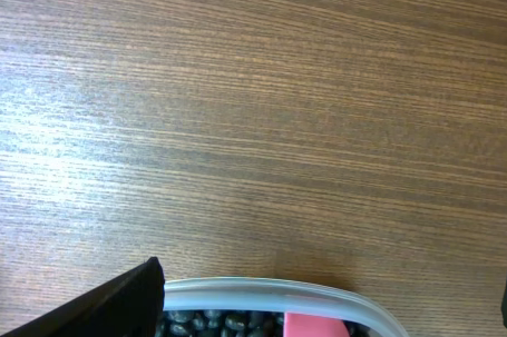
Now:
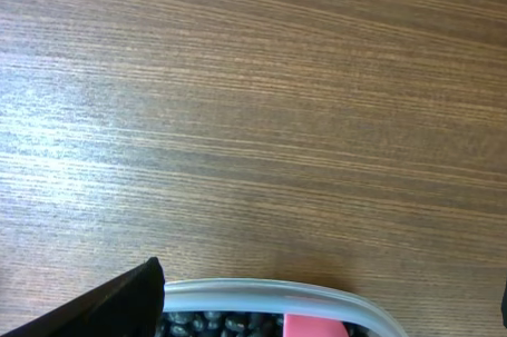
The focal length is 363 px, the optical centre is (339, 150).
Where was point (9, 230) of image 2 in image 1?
[8, 229]
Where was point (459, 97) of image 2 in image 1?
[460, 95]
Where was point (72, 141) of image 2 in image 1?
[72, 140]
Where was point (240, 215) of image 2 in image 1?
[240, 214]
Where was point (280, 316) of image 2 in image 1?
[280, 315]
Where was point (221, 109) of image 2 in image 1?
[221, 107]
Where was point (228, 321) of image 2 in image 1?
[229, 320]
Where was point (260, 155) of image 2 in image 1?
[260, 153]
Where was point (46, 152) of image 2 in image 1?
[45, 151]
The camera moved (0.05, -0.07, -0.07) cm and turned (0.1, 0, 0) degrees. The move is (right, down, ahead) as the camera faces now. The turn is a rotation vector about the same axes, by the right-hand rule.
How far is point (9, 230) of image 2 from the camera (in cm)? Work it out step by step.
In image 1: (8, 229)
Lens distortion: small
With the camera's turn undone = (8, 229) rotated by (-0.1, 0, 0) degrees = (8, 230)
Parallax in x = 8 − 9 = -1 px, too small to triangulate
Estimated depth ≈ 22.9 cm
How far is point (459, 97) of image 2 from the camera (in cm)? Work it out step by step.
In image 1: (460, 95)
Lens distortion: small
With the camera's turn undone = (460, 95) rotated by (-0.1, 0, 0) degrees = (460, 96)
Parallax in x = 460 − 459 = 1 px, too small to triangulate
Estimated depth ≈ 25.3 cm
